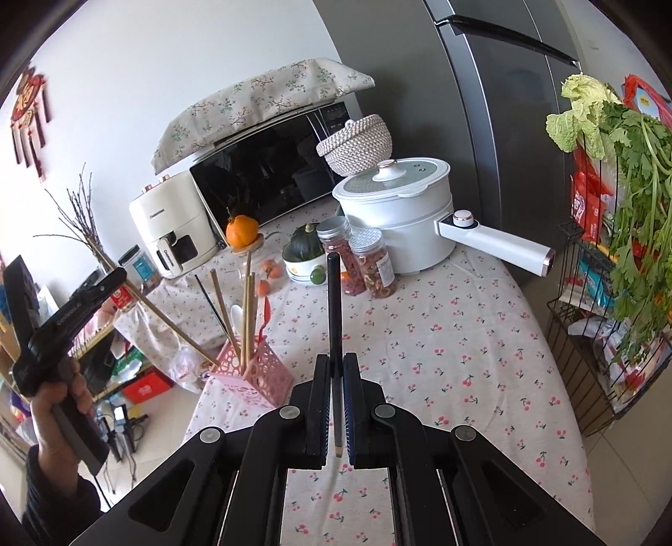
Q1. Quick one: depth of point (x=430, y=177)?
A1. 37.9 cm

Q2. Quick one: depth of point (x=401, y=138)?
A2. 70.5 cm

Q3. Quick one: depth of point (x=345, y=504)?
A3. 22.4 cm

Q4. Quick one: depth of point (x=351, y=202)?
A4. 42.8 cm

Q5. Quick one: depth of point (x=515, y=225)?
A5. 54.8 cm

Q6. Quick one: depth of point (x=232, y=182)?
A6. 57.8 cm

